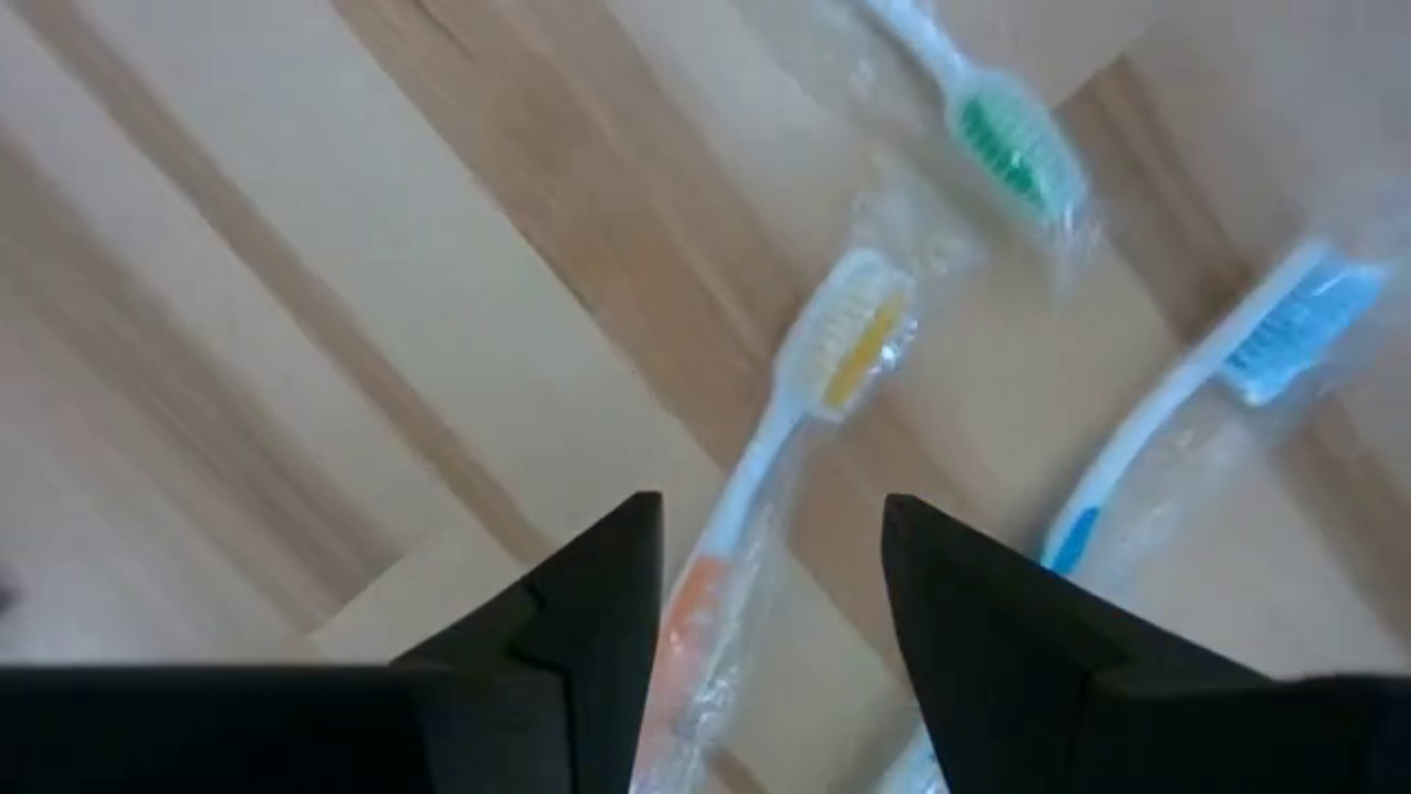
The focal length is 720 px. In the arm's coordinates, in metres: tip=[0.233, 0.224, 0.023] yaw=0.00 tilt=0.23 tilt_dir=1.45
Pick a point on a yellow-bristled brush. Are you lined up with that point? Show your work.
Yellow-bristled brush: pixel (777, 451)
Where the gripper would land: (755, 476)
Error right in the image ≈ 0.004 m
Error up in the image ≈ 0.005 m
Image right, in the arm's axes = (cos(yaw), sin(yaw)) = (cos(0.00), sin(0.00)) = (1.000, 0.000)
Image up, in the arm's axes = (-sin(yaw), cos(yaw)) = (0.000, 1.000)
Move = error right * image right + error up * image up = 0.004 * (1.000, 0.000) + 0.005 * (0.000, 1.000) = (0.004, 0.005) m
Target = tip + move = (0.233, 0.224) + (0.004, 0.005) = (0.237, 0.229) m
Distance to move = sqrt(0.004^2 + 0.005^2) = 0.006 m
Lined up (within 0.02 m)? 0.006 < 0.02, so yes
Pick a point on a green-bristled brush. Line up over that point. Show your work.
Green-bristled brush: pixel (997, 129)
Where the gripper would land: (755, 476)
Error right in the image ≈ 0.041 m
Error up in the image ≈ 0.064 m
Image right, in the arm's axes = (cos(yaw), sin(yaw)) = (cos(0.00), sin(0.00)) = (1.000, 0.000)
Image up, in the arm's axes = (-sin(yaw), cos(yaw)) = (0.000, 1.000)
Move = error right * image right + error up * image up = 0.041 * (1.000, 0.000) + 0.064 * (0.000, 1.000) = (0.041, 0.064) m
Target = tip + move = (0.233, 0.224) + (0.041, 0.064) = (0.274, 0.288) m
Distance to move = sqrt(0.041^2 + 0.064^2) = 0.076 m
Lined up before the move (within 0.02 m)? 0.076 >= 0.02, so no
